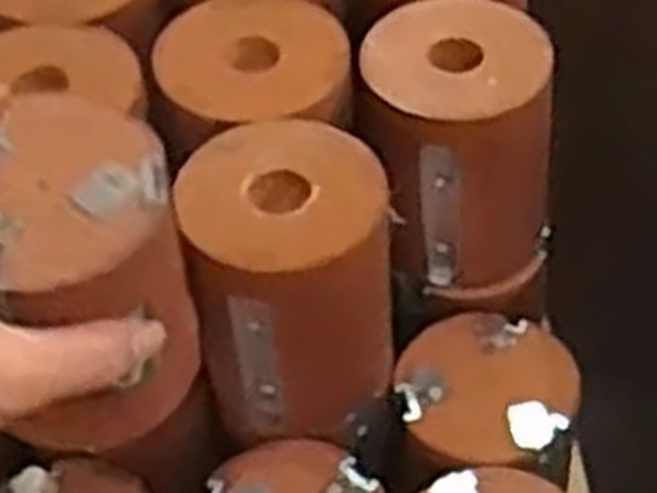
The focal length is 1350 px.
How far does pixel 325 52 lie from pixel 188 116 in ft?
0.211

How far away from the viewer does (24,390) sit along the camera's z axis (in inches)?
15.81

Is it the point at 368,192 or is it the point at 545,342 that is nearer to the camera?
the point at 368,192

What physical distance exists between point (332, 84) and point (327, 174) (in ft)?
0.200

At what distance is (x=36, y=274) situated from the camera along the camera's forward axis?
414mm

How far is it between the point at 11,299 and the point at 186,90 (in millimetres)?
171

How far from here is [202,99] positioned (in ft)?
1.823

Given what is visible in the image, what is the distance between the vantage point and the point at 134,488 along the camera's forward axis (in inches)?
21.81

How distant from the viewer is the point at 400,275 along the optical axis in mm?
610

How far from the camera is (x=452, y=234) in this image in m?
0.582

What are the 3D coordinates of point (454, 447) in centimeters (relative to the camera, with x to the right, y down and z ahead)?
(5.1, 8.2, 54.6)

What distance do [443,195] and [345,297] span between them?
69 mm

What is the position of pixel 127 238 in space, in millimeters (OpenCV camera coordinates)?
(-61, -2, 425)

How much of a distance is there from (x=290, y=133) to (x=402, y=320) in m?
0.120

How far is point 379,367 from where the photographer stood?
22.48 inches

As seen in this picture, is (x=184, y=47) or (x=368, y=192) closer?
(x=368, y=192)

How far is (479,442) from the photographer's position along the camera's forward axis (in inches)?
21.61

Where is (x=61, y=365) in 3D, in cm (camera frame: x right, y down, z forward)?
(-7.8, 3.5, 40.7)

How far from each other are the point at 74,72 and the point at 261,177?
0.100 meters

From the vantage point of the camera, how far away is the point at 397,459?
596mm
